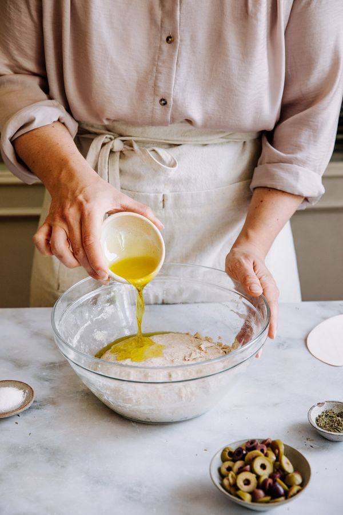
Input: Which lies at the greater depth: the small white ceramic bowl at (260, 506) or the apron knot at (120, 146)? Format: JSON
Output: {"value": "apron knot"}
Input: How far is the apron knot at (120, 146) from the small white ceramic bowl at (260, 506) (meters)? Format: JSON
Output: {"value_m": 0.641}
Input: Please work out how wide the small white ceramic bowl at (260, 506) is. Report lengths in meters. Format: JSON
Output: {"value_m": 0.112}
Input: The bowl of olives at (260, 472) — how long is it (meters)? Format: JSON
Output: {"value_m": 0.111}
Input: What's the distance from my viewpoint to the bowl of olives at (260, 472) (meters)? Format: JSON
Output: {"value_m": 0.880}
